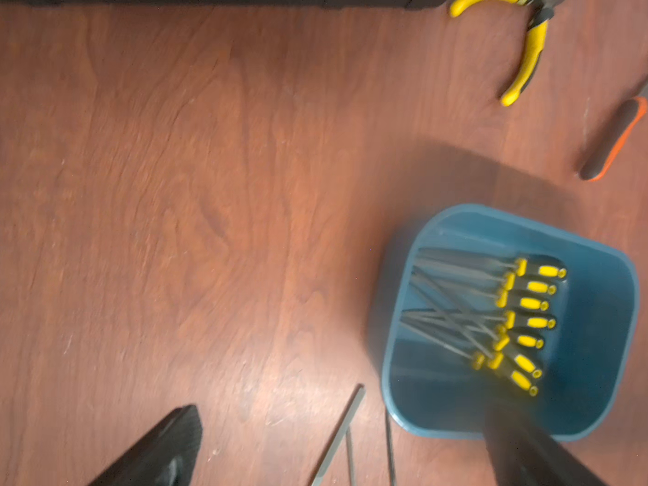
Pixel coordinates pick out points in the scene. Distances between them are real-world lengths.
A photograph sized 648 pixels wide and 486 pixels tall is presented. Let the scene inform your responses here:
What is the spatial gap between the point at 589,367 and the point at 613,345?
3.1 centimetres

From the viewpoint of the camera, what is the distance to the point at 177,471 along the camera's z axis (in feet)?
0.276

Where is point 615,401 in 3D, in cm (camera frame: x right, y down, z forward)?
(37.3, 18.9, 37.1)

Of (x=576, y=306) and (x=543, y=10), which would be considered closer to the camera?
(x=543, y=10)

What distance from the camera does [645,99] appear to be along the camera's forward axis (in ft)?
1.064

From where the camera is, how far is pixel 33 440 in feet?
0.765

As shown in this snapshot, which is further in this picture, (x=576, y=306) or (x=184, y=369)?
(x=576, y=306)

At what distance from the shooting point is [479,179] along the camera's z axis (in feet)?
0.956

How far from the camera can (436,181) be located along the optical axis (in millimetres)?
282

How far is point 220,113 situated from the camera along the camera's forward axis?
23.6 centimetres

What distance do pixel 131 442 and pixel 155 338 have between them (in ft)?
0.252

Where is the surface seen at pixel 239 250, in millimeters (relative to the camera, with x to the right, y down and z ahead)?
(-66, 6, 250)

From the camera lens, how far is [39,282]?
0.224 m

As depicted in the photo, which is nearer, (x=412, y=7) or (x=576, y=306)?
(x=412, y=7)

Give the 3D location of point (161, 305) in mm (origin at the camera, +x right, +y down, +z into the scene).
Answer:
(-120, 44, 242)

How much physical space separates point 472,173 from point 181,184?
25.4 cm

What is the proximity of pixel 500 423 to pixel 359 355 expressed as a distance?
204mm

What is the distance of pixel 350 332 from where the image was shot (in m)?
0.278

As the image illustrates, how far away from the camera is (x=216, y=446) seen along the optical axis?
0.860 feet

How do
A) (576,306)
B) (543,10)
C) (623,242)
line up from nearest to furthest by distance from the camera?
(543,10), (576,306), (623,242)

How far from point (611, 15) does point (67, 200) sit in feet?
1.738

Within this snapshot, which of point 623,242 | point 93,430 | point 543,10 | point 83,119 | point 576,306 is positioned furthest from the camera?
point 623,242

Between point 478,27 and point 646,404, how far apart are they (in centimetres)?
49.5
